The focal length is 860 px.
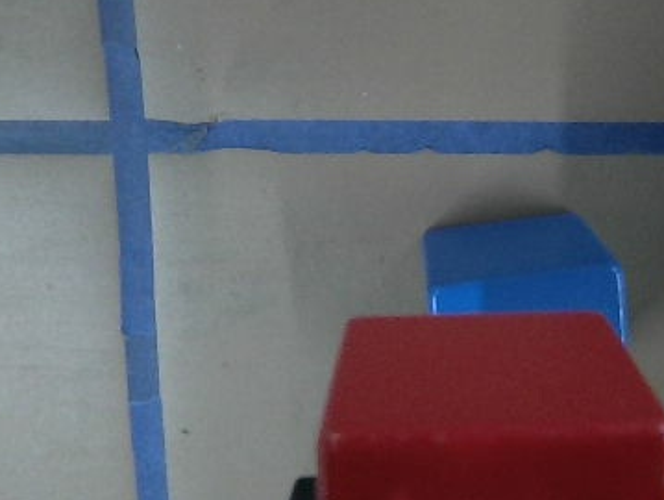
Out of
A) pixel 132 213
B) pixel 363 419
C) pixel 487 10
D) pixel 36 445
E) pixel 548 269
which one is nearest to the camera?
pixel 363 419

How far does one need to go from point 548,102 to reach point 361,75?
55 mm

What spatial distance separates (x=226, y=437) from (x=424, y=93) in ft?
0.416

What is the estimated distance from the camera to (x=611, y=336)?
0.478 feet

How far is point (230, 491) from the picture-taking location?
0.949 feet

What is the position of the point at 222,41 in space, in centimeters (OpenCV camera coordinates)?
(-3.1, -5.9, 24.5)

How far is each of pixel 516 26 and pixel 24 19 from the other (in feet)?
0.452

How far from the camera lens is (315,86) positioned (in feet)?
0.811

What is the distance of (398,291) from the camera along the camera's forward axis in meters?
0.265

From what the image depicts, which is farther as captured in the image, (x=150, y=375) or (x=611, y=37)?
(x=150, y=375)

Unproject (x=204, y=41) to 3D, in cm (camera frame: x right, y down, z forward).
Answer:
(-3.6, -5.9, 24.5)

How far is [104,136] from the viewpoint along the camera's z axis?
0.255 m

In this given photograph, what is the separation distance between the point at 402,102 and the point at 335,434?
148mm

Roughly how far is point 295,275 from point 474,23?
3.62 inches

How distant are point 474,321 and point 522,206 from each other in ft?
0.348

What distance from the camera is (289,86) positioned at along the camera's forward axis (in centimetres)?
24.8

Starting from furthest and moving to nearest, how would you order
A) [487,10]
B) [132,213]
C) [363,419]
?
1. [132,213]
2. [487,10]
3. [363,419]

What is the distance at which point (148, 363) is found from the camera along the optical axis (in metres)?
0.277

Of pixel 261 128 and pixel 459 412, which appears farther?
pixel 261 128

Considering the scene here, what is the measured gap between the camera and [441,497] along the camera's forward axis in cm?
11.6

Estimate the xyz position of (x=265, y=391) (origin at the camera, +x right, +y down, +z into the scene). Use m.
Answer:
(-0.021, 0.045, 0.278)

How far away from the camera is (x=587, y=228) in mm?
237

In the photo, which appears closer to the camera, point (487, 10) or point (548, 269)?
point (548, 269)
